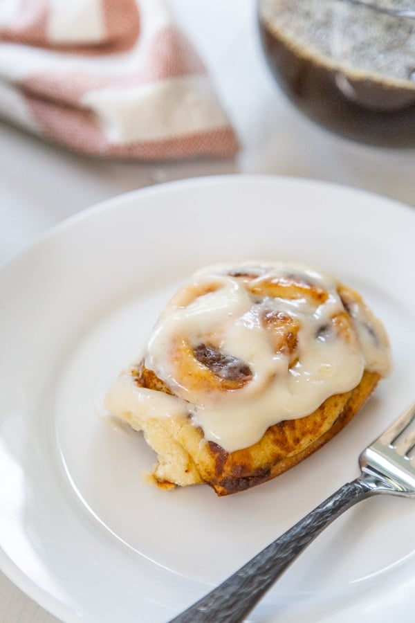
The cinnamon roll is roughly 8.0cm across.
The cinnamon roll is at a depth of 33.8cm.
